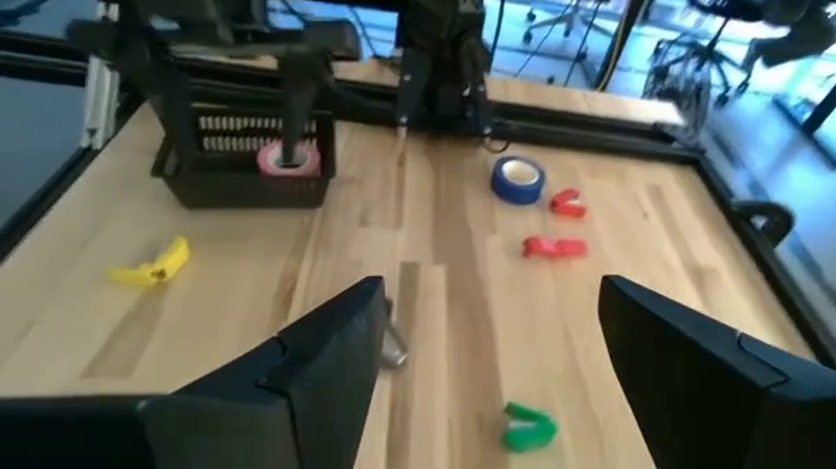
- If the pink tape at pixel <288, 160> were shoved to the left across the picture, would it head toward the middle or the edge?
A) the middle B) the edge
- B
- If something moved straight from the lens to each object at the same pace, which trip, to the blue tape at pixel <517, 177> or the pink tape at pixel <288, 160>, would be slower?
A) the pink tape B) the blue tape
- B
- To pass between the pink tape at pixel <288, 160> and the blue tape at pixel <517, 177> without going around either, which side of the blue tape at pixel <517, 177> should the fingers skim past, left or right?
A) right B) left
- B
